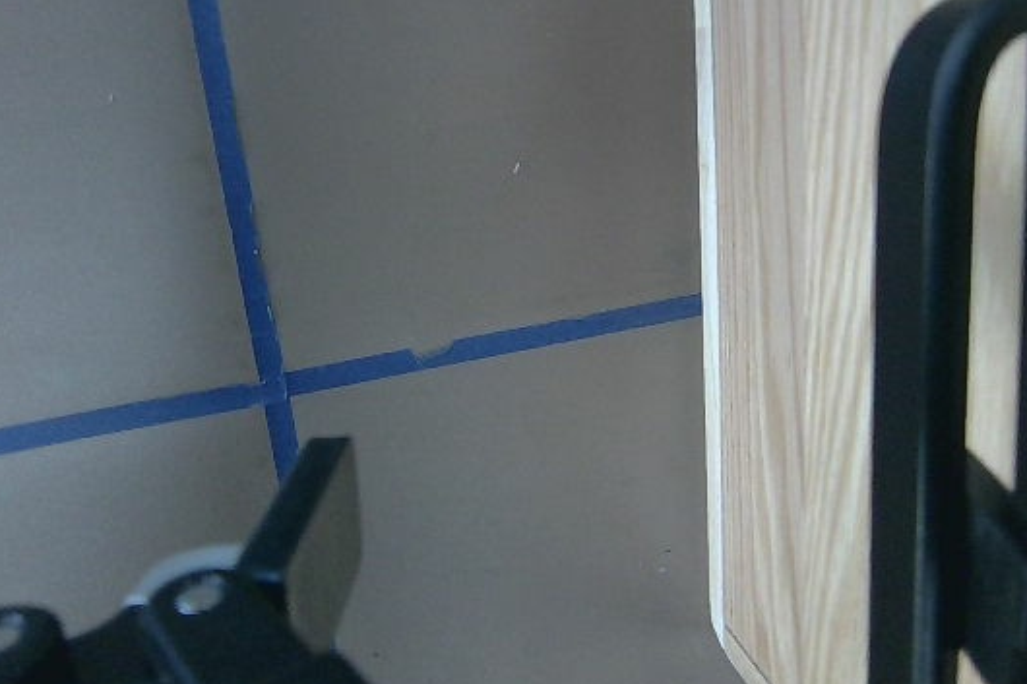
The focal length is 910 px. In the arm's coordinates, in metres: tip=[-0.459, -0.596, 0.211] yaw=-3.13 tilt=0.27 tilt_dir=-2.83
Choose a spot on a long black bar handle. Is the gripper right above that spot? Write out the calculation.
Long black bar handle: at (936, 84)
Going straight down, the gripper lands at: (467, 274)
Offset right in the image ≈ 0.025 m
Offset up in the image ≈ 0.063 m
Image right, in the arm's axes = (cos(yaw), sin(yaw)) = (cos(-3.13), sin(-3.13)) = (-1.000, -0.012)
Image up, in the arm's axes = (-sin(yaw), cos(yaw)) = (0.012, -1.000)
Move = offset right × image right + offset up × image up = 0.025 × (-1.000, -0.012) + 0.063 × (0.012, -1.000) = (-0.024, -0.063) m
Goal = tip + move = (-0.459, -0.596) + (-0.024, -0.063) = (-0.483, -0.659) m
Length of the move = √((-0.024)² + (-0.063)²) = 0.067 m
Lined up (within 0.02 m)? 0.067 ≥ 0.02, so no
